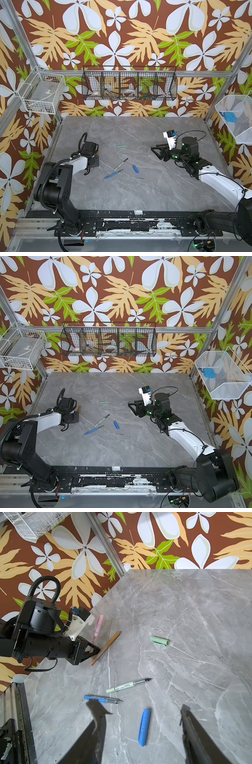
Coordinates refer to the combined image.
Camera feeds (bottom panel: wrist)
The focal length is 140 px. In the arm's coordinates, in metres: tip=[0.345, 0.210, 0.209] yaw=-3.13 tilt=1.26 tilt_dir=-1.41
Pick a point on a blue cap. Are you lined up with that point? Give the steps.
Blue cap: at (143, 726)
Spot straight below the gripper: (193, 753)
Gap right in the image ~ -0.082 m
Gap up in the image ~ 0.042 m
Image right, in the arm's axes = (cos(yaw), sin(yaw)) = (cos(-3.13), sin(-3.13)) = (-1.000, -0.012)
Image up, in the arm's axes = (-sin(yaw), cos(yaw)) = (0.012, -1.000)
Move = gap right * image right + gap up * image up = -0.082 * (-1.000, -0.012) + 0.042 * (0.012, -1.000) = (0.083, -0.041) m
Target = tip + move = (0.345, 0.210) + (0.083, -0.041) = (0.428, 0.169) m
Distance to move = sqrt(0.083**2 + (-0.041)**2) = 0.093 m
Lined up (within 0.02 m)? 0.093 >= 0.02, so no
